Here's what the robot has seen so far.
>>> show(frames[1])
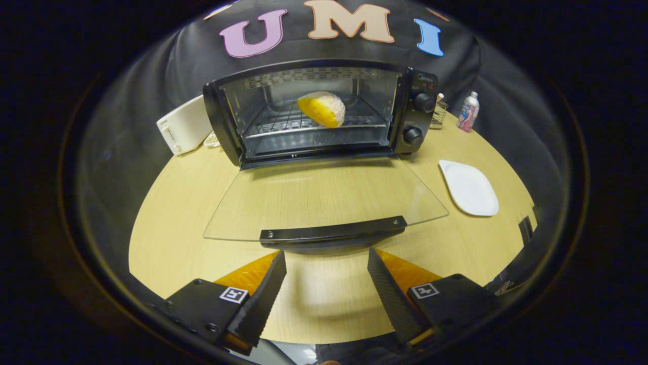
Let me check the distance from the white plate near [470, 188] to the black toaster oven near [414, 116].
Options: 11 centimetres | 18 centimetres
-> 18 centimetres
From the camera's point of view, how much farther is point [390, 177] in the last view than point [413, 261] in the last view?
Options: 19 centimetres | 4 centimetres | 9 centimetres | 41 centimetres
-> 9 centimetres
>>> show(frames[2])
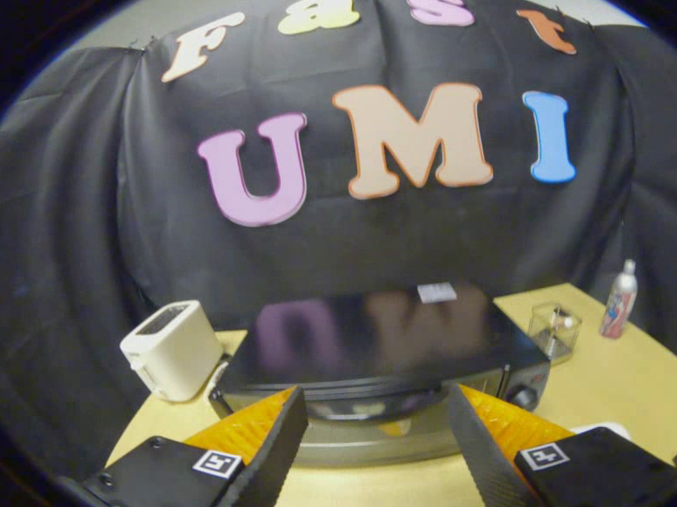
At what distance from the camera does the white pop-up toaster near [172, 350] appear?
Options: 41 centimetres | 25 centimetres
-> 41 centimetres
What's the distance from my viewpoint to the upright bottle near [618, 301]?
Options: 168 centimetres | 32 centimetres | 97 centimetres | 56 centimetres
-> 32 centimetres
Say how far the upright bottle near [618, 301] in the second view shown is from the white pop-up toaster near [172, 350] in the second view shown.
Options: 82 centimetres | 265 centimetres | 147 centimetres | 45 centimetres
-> 82 centimetres
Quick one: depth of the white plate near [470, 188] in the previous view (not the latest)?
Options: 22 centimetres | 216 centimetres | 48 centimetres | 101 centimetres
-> 22 centimetres
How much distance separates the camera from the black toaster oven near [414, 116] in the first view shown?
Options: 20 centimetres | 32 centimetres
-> 20 centimetres
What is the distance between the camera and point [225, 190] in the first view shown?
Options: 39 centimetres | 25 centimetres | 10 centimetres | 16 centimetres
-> 25 centimetres
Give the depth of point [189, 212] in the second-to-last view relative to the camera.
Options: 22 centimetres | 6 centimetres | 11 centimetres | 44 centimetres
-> 22 centimetres
